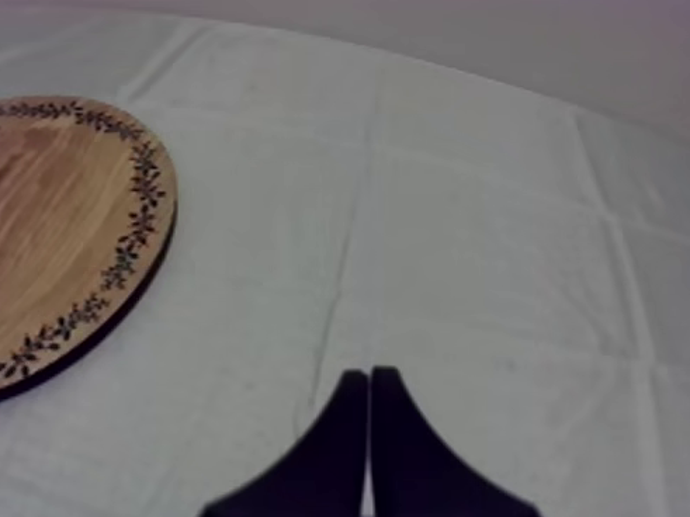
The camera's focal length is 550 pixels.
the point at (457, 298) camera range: 35.9 centimetres
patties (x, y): Patties not visible
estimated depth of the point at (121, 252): 32.5 centimetres
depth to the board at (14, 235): 32.6 centimetres
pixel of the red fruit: No red fruit visible
